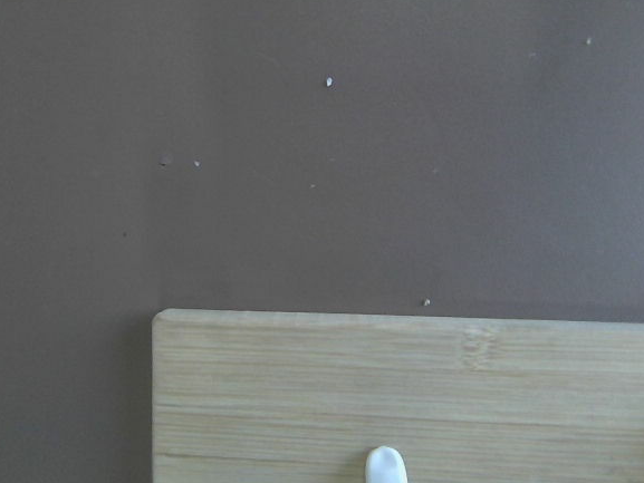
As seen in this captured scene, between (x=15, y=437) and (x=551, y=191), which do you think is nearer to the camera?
(x=551, y=191)

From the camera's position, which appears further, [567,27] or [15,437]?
[15,437]

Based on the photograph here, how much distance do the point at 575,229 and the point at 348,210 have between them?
0.332ft

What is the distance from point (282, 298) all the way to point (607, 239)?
0.15m

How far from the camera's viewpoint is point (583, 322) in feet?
0.75

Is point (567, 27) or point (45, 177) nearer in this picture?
point (567, 27)

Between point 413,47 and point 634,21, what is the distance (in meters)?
0.10

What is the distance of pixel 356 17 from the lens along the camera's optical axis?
233 mm

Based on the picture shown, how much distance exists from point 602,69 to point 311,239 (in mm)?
148

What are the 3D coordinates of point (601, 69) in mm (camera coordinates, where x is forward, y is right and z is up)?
(227, 122, 75)

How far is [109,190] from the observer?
0.25 m

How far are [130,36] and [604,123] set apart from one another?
0.22 meters

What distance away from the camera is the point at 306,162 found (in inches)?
9.43

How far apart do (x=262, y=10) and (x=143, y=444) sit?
0.22 meters

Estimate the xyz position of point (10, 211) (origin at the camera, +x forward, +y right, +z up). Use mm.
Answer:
(251, -154, 15)

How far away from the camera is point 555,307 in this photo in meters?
0.23

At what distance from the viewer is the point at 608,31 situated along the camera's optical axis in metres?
0.23

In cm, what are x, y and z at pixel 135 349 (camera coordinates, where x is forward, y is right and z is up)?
(25.1, -9.1, -5.3)

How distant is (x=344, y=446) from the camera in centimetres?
22.9

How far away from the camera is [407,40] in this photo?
0.762 feet

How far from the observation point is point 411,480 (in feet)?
0.75
